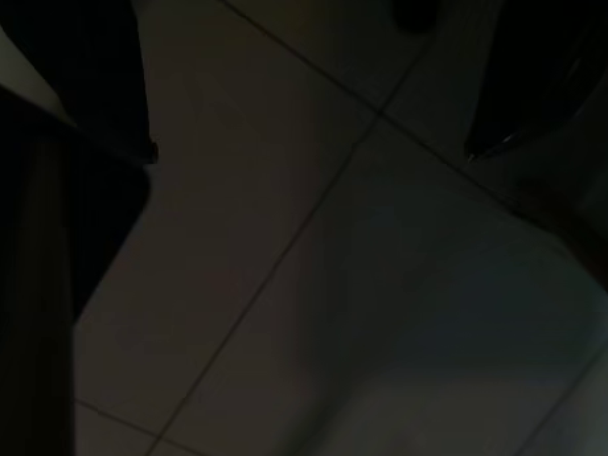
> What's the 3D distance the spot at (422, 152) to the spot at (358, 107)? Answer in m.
That's roughly 0.113 m.
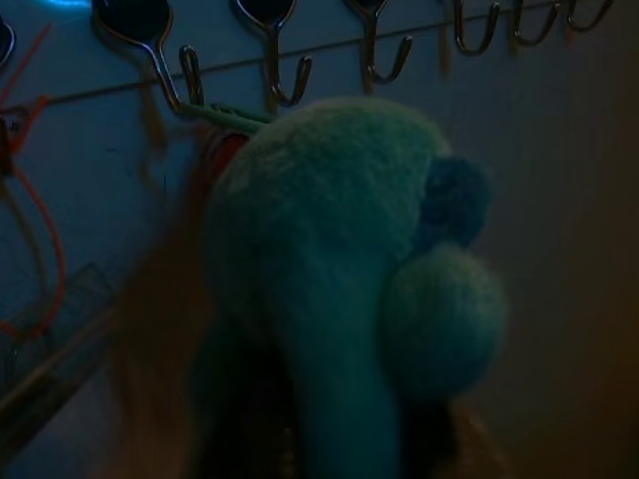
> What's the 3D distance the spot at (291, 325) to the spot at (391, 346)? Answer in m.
That's roughly 0.014 m.
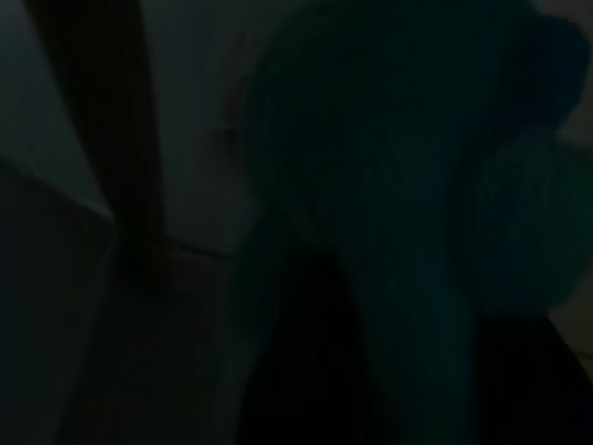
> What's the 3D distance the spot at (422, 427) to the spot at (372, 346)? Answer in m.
That's roughly 0.010 m.
